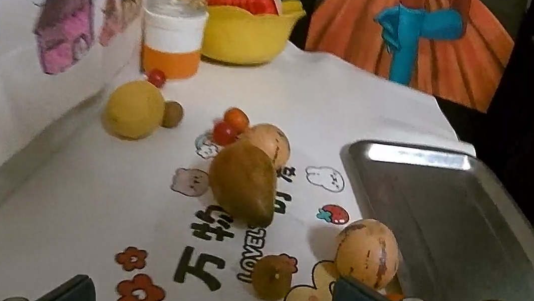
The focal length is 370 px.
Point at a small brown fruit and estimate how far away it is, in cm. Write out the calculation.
Location: (272, 277)
Edge pixels: (263, 300), (280, 254)
Apparent size = √((280 - 263)² + (300 - 254)²) = 49 px
Actual size ≈ 3.1 cm
Depth = focal length × actual size / apparent size = 370 × 3.1 / 49 = 23.4 cm
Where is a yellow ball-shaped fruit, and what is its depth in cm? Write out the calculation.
Location: (133, 110)
Edge pixels: (126, 139), (143, 79)
Apparent size = √((143 - 126)² + (139 - 79)²) = 62 px
Actual size ≈ 6.2 cm
Depth = focal length × actual size / apparent size = 370 × 6.2 / 62 = 37.0 cm
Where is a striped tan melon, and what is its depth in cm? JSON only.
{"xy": [367, 253], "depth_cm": 23.2}
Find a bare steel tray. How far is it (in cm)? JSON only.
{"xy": [451, 222], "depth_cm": 32.0}
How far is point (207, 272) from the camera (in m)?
0.250
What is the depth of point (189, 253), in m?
0.261
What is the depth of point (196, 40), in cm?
46.5
